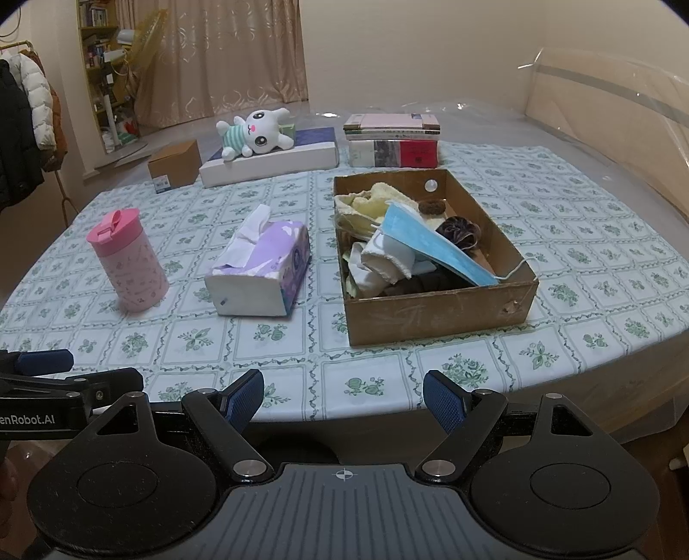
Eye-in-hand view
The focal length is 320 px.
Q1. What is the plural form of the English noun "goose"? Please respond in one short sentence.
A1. The plural form of "goose" is "geese".

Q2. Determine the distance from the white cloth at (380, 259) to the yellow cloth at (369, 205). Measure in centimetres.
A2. 13.6 cm

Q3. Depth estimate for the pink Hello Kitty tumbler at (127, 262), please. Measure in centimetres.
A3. 37.3 cm

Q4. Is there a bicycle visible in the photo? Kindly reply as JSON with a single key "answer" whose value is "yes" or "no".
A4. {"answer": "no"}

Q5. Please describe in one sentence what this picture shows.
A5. A robotic gripper faces a table with a floral covering, on which stand a pink tumbler, a pack of tissues, a cardboard box of assorted items, and a plush toy resting on boxes at the back.

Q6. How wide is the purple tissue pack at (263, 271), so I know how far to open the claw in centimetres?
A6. 10.5 cm

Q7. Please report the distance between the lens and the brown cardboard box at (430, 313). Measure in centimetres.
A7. 31.6 cm

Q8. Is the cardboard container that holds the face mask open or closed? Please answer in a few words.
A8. Open at the top

